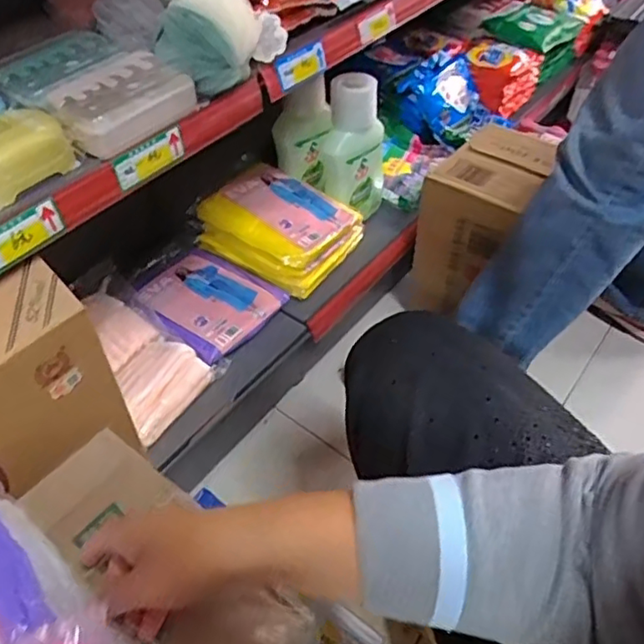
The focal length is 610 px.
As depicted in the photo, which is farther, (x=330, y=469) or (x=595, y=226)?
(x=330, y=469)

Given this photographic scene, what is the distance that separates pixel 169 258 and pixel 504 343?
56.0 cm

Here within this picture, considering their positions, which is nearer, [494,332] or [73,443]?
[73,443]

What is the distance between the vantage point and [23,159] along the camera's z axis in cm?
53.5

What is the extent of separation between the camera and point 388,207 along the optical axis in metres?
1.139

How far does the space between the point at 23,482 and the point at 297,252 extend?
1.634 feet

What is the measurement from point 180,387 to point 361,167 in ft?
1.555

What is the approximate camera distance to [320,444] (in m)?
0.998

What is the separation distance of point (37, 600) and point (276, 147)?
820mm

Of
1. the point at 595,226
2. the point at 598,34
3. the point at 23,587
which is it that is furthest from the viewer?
the point at 598,34

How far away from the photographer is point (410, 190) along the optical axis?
1108mm

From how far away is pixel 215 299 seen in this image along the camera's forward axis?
3.133ft

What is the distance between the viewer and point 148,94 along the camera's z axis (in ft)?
2.038

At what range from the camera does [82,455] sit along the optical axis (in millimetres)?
521

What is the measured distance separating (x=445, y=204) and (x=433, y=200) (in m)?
0.021

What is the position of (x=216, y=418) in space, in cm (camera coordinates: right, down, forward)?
(-15.2, 13.7, 88.0)

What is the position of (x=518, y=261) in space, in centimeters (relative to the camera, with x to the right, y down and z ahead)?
(25.9, -8.1, 81.9)

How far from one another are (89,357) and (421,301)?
2.300 feet

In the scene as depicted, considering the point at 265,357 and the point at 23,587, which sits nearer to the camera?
the point at 23,587

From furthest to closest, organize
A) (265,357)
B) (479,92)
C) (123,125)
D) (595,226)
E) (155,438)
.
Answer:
1. (479,92)
2. (265,357)
3. (155,438)
4. (595,226)
5. (123,125)

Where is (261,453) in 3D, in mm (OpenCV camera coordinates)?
(-99, 210, 993)

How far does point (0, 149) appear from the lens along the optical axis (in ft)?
1.743

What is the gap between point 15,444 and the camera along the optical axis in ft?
1.933
